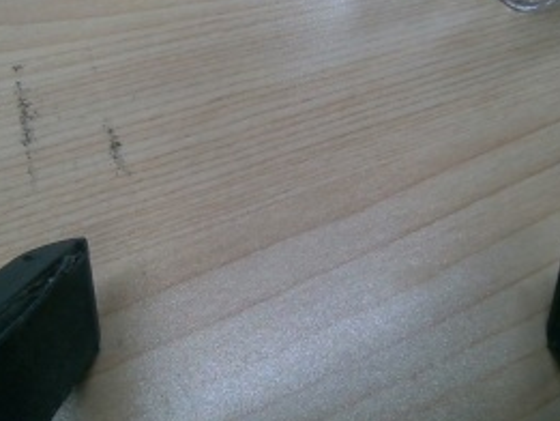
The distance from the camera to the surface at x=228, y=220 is 0.115 m.
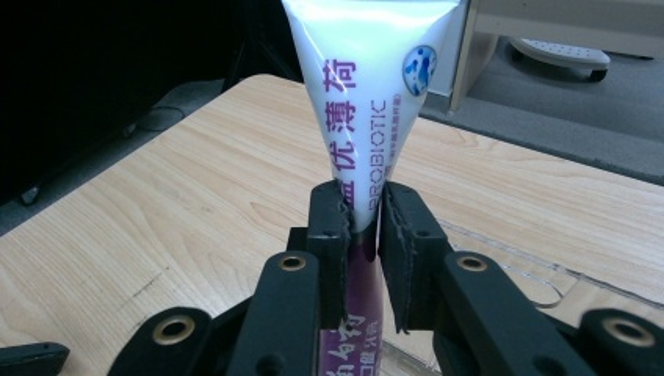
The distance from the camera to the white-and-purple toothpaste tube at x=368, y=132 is 0.081 m.
